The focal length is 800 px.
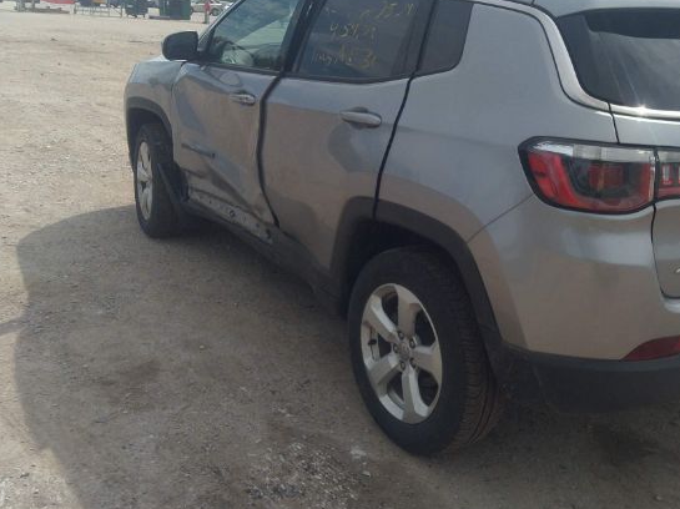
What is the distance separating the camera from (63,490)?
3079mm

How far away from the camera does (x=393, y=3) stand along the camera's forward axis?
135 inches

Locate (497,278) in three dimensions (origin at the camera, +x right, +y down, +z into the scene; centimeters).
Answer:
(53, 8, 269)

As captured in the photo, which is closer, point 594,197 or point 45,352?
point 594,197

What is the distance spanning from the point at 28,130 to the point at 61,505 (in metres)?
6.81

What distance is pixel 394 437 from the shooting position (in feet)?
11.0

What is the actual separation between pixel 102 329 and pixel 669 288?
9.74 ft

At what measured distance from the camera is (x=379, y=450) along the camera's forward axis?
3.37m

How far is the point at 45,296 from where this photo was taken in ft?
15.7

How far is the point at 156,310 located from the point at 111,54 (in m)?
15.5

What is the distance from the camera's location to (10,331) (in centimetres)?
434

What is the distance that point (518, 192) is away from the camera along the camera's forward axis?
2.58 m

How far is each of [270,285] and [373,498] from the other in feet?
7.15

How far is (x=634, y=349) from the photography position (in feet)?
8.42

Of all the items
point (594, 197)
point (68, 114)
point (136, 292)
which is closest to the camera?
point (594, 197)

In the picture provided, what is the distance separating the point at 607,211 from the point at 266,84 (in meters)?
2.15

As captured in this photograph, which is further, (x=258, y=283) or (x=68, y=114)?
(x=68, y=114)

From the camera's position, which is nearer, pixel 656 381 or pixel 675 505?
pixel 656 381

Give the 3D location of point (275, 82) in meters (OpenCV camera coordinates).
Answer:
(-0.32, -0.86, 4.00)

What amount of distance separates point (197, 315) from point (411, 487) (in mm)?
1889

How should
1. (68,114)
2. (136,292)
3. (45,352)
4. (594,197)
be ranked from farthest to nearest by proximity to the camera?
(68,114) → (136,292) → (45,352) → (594,197)

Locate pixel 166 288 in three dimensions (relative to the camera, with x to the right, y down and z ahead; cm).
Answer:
(-103, 20, 494)

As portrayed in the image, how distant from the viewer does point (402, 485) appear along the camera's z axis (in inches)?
124
